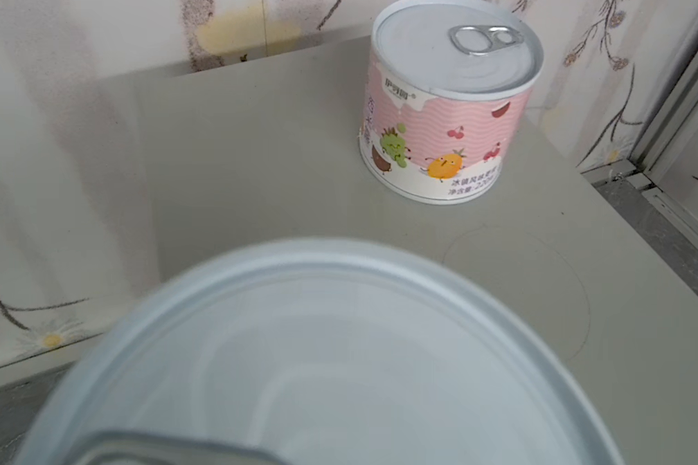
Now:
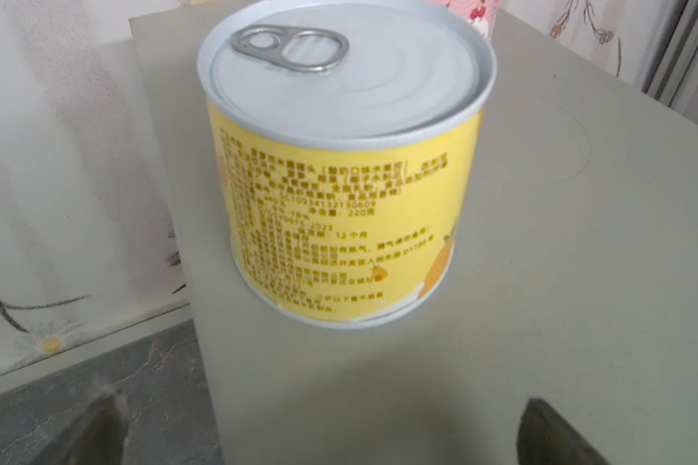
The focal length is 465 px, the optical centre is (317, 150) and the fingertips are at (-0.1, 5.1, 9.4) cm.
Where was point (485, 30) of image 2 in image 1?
[496, 168]
